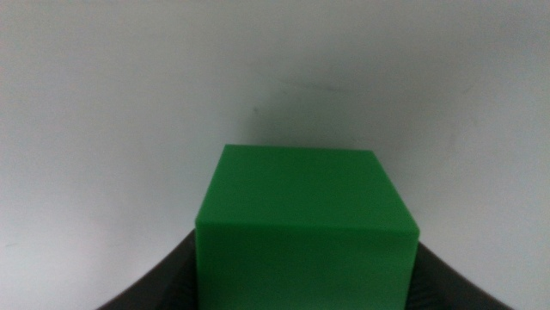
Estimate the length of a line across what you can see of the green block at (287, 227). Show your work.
Actual span ≈ 5.2 cm
Endpoints: (196, 227), (417, 227)
Apparent span = 417 - 196 = 221 px
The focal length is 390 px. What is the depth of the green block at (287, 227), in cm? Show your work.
Depth = focal length · actual span / apparent span = 390 · 5.2 / 221 = 9.2 cm
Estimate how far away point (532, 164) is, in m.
0.136
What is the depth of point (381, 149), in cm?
13.4
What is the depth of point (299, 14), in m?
0.118
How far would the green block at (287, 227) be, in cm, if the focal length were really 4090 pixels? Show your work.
Depth = focal length · actual span / apparent span = 4090 · 5.2 / 221 = 96.2 cm
